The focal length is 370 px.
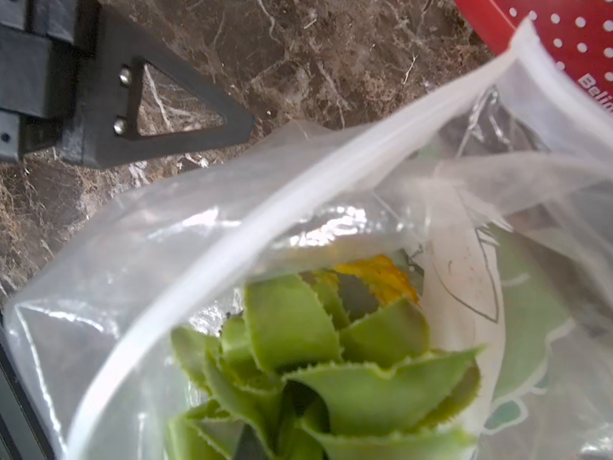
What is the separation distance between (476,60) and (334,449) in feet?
1.052

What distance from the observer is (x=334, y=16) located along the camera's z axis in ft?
1.048

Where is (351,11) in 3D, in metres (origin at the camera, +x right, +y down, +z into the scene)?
(0.039, -0.176, 0.318)

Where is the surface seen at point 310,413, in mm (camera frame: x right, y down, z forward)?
(1, 39, 84)

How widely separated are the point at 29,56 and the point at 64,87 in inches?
0.66

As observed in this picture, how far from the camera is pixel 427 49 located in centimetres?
31.2

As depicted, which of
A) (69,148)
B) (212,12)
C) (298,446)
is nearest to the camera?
(298,446)

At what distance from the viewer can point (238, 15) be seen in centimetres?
32.7

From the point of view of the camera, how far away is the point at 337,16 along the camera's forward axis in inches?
12.57

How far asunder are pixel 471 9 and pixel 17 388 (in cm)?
49.5

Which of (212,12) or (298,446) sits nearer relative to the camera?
(298,446)

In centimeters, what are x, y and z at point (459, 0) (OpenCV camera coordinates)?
(12.2, -17.1, 29.5)

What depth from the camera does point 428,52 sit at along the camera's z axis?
1.021 feet

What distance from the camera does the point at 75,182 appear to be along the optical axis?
333 mm

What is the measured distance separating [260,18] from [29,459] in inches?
16.64

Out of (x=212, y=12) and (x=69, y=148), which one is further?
(x=212, y=12)

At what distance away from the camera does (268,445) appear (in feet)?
0.244

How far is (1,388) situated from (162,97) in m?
0.289

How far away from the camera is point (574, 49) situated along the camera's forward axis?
0.787 ft

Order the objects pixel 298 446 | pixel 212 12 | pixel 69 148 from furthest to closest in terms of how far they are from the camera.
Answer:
pixel 212 12 > pixel 69 148 > pixel 298 446

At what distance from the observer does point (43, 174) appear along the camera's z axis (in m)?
0.337

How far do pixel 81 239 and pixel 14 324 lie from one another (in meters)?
0.096
